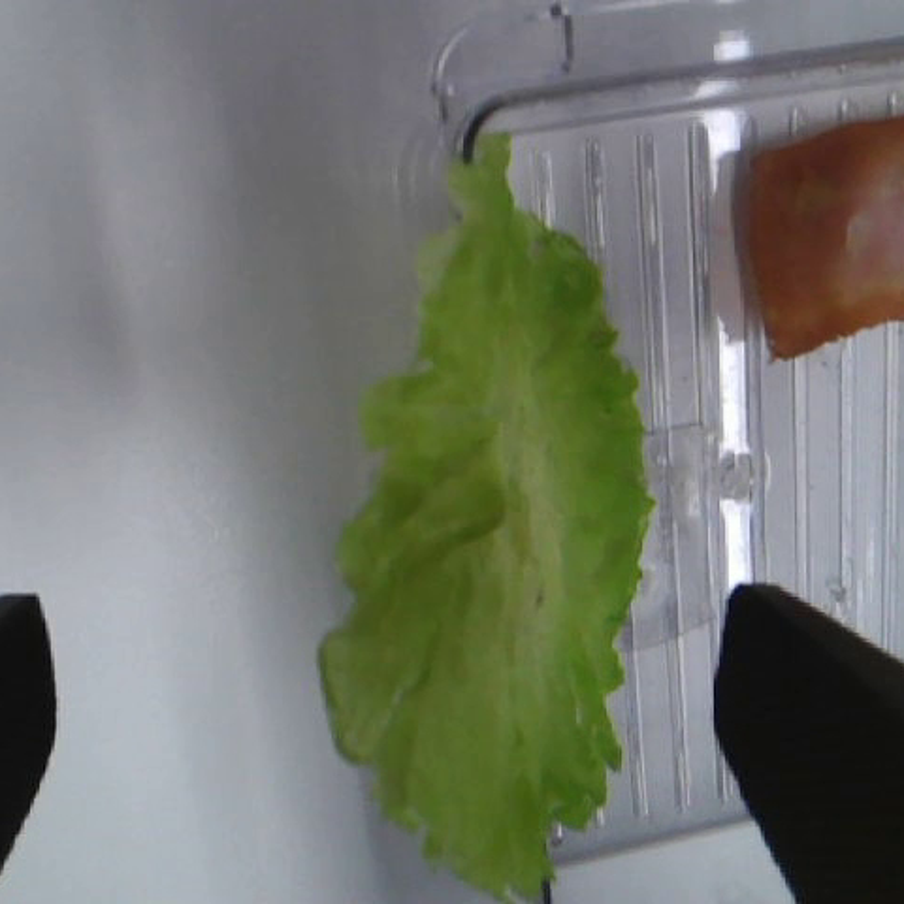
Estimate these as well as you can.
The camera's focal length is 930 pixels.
Tell me whether the lettuce at pixel (490, 550) is left or right of the end effector.
Options: left | right
-> right
How far away along the pointing direction is the lettuce at pixel (490, 550) from the gripper fingertips?
-> 0.6 inches.
